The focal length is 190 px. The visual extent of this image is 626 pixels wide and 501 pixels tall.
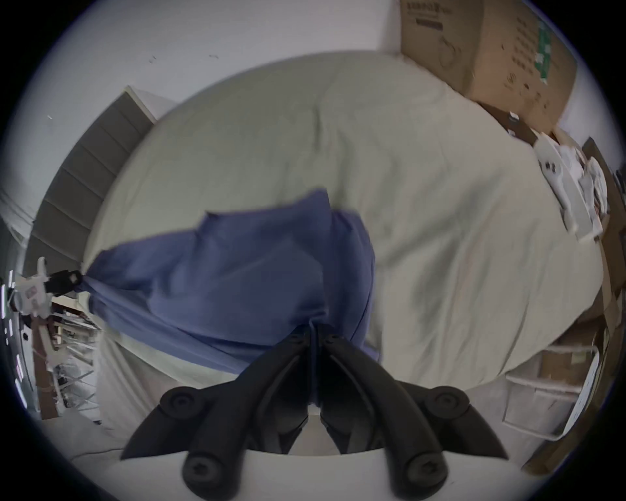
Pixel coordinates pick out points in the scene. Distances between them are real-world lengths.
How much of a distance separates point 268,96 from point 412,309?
0.524 meters

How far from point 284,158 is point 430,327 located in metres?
0.275

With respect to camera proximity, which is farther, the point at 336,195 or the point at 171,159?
the point at 171,159

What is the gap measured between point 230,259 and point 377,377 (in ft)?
0.617

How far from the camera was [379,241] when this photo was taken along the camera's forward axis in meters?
0.177

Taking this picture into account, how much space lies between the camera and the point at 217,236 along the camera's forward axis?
0.214 m

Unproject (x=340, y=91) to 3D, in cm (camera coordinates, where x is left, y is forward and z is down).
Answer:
(-6.0, 29.7, -34.2)

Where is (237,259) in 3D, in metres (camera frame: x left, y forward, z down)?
(0.084, 0.195, 0.010)

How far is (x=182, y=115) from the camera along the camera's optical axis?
0.497m

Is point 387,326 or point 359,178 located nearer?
point 387,326

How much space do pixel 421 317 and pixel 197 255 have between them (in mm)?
262

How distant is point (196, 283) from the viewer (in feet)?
0.632

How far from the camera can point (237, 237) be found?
0.205 metres

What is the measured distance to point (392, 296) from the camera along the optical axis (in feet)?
0.515

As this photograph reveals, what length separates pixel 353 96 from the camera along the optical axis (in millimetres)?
280

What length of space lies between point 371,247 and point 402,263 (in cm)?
3.5

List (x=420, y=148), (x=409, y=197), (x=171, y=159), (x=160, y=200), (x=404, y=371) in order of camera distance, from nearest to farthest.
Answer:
(x=404, y=371)
(x=409, y=197)
(x=420, y=148)
(x=160, y=200)
(x=171, y=159)

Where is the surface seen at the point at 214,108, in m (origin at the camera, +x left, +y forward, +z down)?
(0.306, 0.408, -0.441)

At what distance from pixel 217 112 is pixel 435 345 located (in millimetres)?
669

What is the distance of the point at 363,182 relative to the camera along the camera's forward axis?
205mm

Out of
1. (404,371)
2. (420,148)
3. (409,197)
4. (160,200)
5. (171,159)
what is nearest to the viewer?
(404,371)

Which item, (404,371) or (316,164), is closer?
(404,371)

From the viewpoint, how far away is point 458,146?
0.201m
